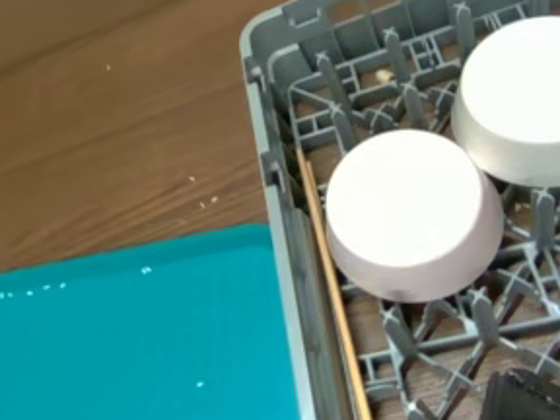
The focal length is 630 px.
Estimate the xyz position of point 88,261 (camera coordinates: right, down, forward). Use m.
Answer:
(-0.181, 0.049, 0.582)

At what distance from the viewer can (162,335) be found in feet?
1.765

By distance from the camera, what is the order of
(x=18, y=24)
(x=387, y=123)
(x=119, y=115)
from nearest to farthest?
(x=387, y=123), (x=119, y=115), (x=18, y=24)

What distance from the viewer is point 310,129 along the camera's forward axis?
1.870ft

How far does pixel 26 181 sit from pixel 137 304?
228 millimetres

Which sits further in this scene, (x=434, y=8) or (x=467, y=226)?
(x=434, y=8)

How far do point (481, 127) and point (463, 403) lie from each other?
0.594 ft

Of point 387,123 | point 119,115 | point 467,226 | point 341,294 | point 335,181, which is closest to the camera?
point 467,226

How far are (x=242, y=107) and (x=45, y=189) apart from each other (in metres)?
0.235

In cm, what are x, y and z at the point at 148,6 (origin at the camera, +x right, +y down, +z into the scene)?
(-15.6, -24.2, 72.6)

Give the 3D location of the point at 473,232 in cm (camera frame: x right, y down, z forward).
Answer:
(11.5, 1.3, 40.5)

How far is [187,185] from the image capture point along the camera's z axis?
600 mm

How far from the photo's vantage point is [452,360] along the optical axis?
0.453 metres

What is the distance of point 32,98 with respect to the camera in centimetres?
73.6

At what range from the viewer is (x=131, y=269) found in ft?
1.890

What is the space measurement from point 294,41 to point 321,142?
9.1cm

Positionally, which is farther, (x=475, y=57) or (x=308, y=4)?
(x=308, y=4)

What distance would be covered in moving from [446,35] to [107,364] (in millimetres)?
405

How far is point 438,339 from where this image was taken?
1.512 feet

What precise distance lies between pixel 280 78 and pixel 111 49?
0.264m

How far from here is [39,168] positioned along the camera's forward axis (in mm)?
679

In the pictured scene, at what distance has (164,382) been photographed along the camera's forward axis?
0.520 m

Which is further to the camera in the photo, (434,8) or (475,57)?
(434,8)
